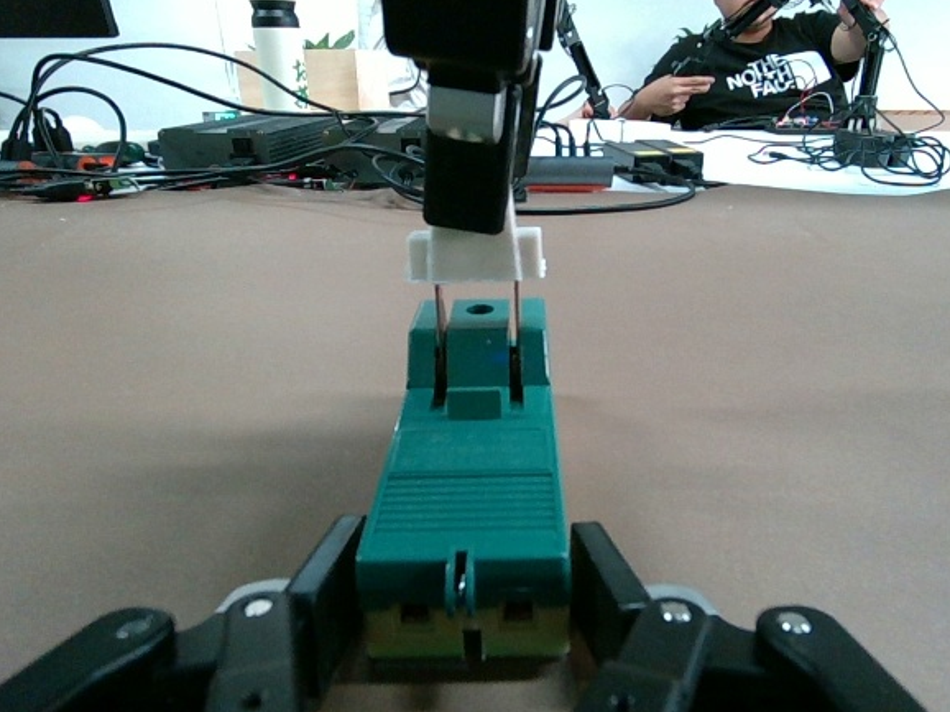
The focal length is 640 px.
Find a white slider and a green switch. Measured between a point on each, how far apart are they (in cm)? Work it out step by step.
White slider: pixel (474, 257), depth ≈ 17.4 cm
Green switch: pixel (467, 497), depth ≈ 14.2 cm
Offset in the image plane ≈ 5.7 cm
Depth offset = 17.4 - 14.2 = 3.2 cm
Distance = √(offset in the image plane² + depth offset²) = √(5.7² + 3.2²) = 6.5 cm
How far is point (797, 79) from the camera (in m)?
1.779
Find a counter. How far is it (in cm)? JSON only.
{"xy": [817, 429], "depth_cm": 22.0}
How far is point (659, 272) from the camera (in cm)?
38.9
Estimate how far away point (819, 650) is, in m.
0.102
